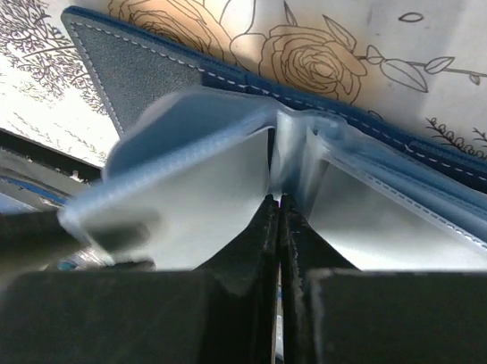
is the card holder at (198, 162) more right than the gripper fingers No.
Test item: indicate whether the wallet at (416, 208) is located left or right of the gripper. right
